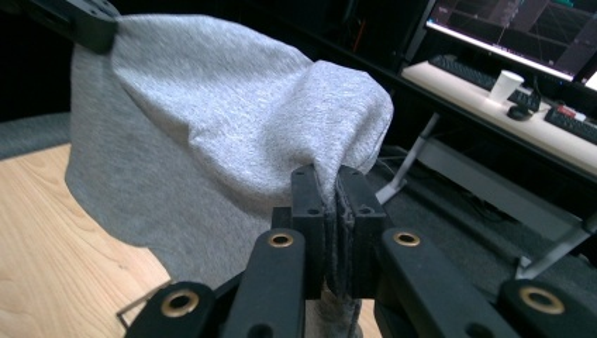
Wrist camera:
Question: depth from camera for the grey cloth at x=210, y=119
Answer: ~18.3cm

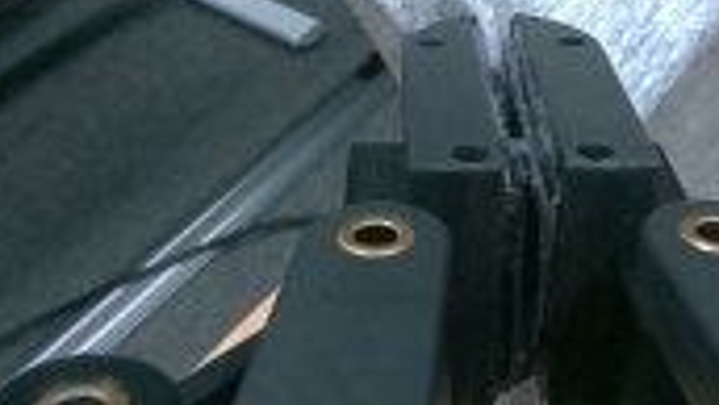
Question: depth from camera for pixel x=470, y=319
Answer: ~8.8cm

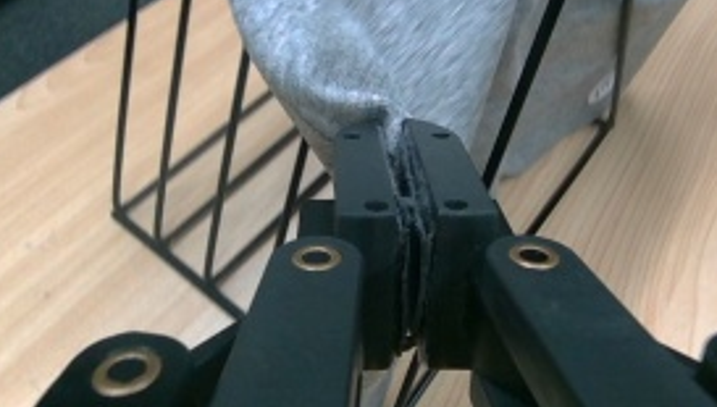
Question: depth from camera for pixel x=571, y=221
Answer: ~26.1cm

